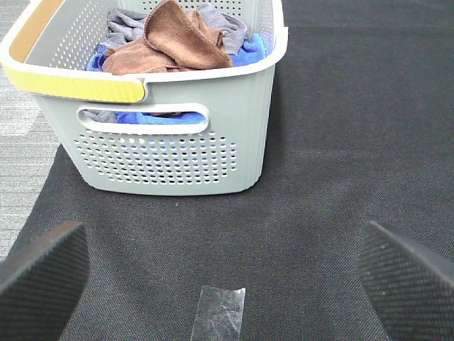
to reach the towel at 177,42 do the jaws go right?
no
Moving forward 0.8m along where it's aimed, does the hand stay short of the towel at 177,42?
no
